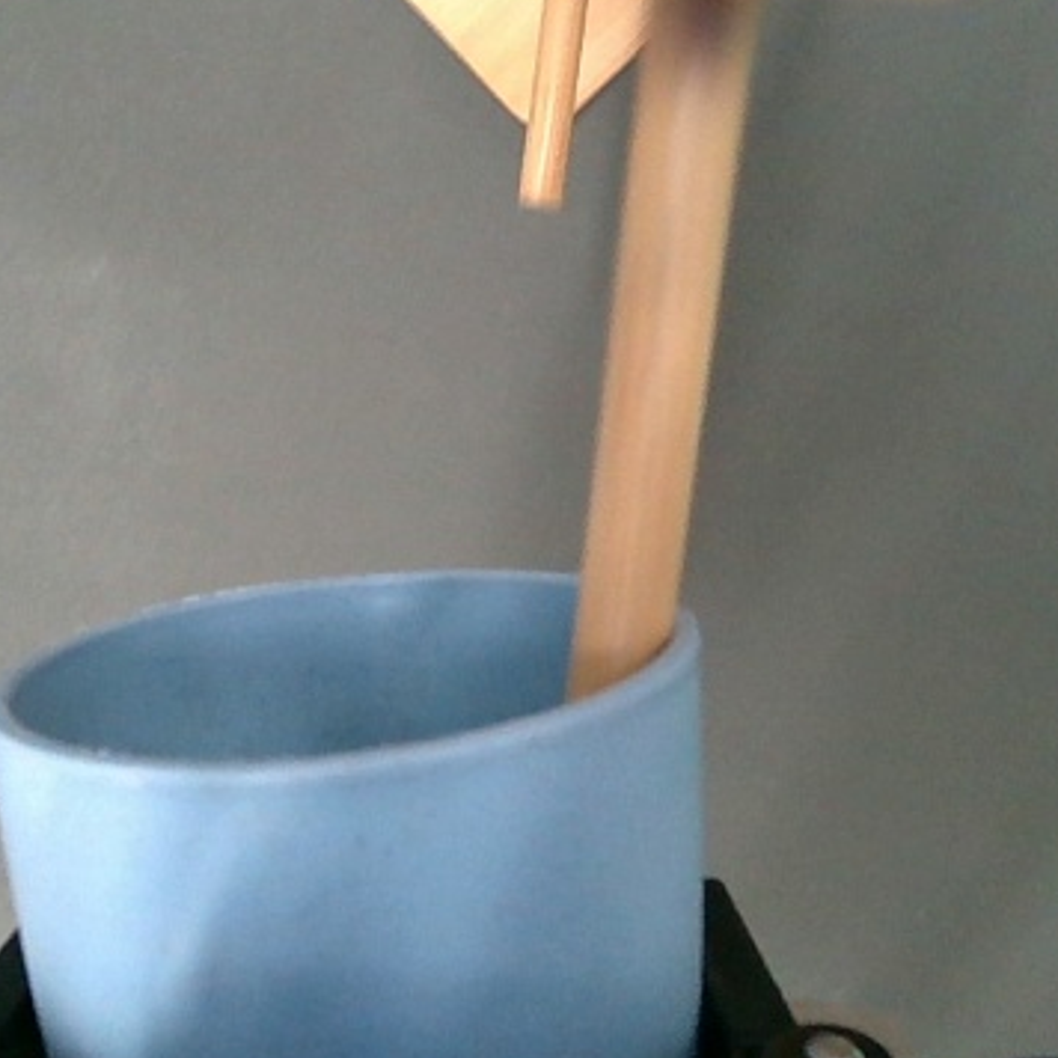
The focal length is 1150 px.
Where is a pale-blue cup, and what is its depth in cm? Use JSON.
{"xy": [361, 896], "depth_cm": 9.4}
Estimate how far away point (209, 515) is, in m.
0.509
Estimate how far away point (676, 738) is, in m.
0.110
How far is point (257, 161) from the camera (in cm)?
42.3
